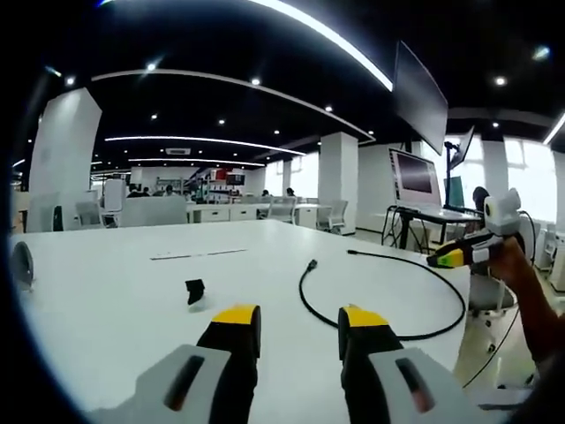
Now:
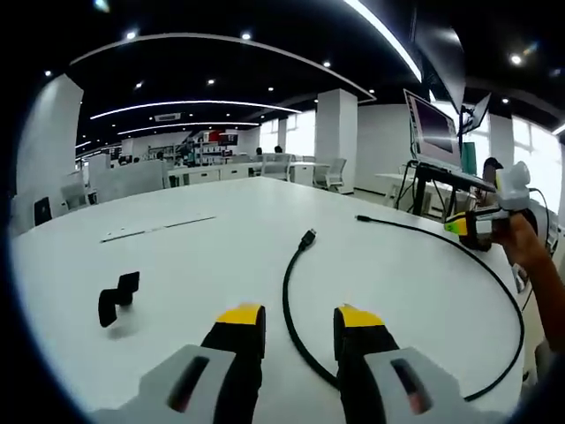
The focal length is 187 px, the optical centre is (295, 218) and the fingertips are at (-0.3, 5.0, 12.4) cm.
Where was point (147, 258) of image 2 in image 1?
[198, 274]
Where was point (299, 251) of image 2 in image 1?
[307, 272]
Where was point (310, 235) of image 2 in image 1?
[314, 262]
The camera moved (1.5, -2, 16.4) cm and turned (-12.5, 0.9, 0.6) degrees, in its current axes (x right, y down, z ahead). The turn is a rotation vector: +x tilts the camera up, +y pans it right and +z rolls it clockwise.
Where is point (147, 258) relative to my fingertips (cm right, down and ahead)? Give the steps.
Same point in image 1: (198, 274)
Lens distortion: too large to triangulate
Estimated depth ≈ 21.1 cm
Right of the camera ≈ -22.3 cm
Down from the camera ≈ 6.1 cm
From the fingertips = (right, down, depth) − fingertips = (-22.3, 6.1, 21.1) − (-0.3, 5.0, 12.4) = (-22.0, 1.1, 8.7) cm
Between the fingers? no
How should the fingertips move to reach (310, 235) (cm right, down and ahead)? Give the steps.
Same point in image 1: (314, 262)
Lens distortion: too large to triangulate
Estimated depth ≈ 28.5 cm
Right of the camera = (x − centre x) × depth / focal length = (310 − 295) × 28.5 / 187 = 2.3 cm
Down from the camera = (y − centre y) × depth / focal length = (235 − 218) × 28.5 / 187 = 2.6 cm
From the fingertips = (right, down, depth) − fingertips = (2.3, 2.6, 28.5) − (-0.3, 5.0, 12.4) = (2.6, -2.4, 16.1) cm
Between the fingers? no
